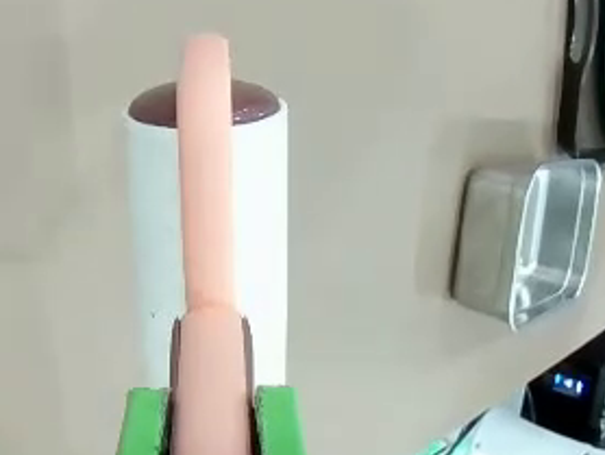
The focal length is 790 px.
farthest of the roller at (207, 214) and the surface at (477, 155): The surface at (477, 155).
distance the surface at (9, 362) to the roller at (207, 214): 17.9cm.
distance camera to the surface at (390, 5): 47.1cm.
